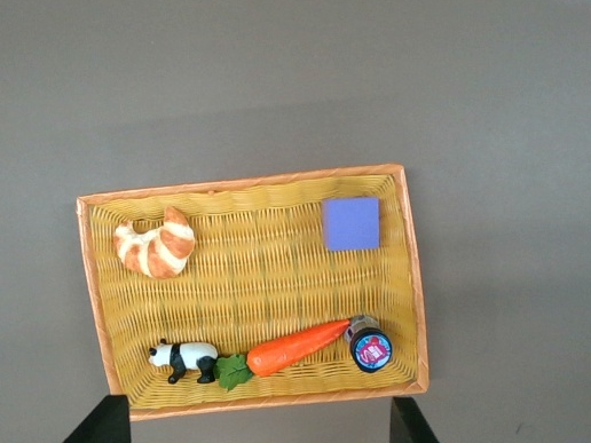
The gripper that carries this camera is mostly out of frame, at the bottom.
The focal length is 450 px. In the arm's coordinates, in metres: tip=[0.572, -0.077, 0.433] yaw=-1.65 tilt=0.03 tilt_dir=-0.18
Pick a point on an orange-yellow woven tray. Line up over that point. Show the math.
Orange-yellow woven tray: pixel (262, 274)
Spot straight below the gripper: (279, 283)
Offset right in the picture ≈ -0.022 m
Offset up in the picture ≈ 0.013 m
Picture right, in the arm's axes = (cos(yaw), sin(yaw)) = (cos(-1.65), sin(-1.65)) = (-0.079, -0.997)
Picture up, in the arm's axes = (-sin(yaw), cos(yaw)) = (0.997, -0.079)
Move = offset right × picture right + offset up × picture up = -0.022 × (-0.079, -0.997) + 0.013 × (0.997, -0.079) = (0.015, 0.021) m
New position = tip + move = (0.572, -0.077) + (0.015, 0.021) = (0.587, -0.056) m
Distance to move = √(0.015² + 0.021²) = 0.026 m
Lined up to begin with (within 0.02 m)? 0.026 ≥ 0.02, so no
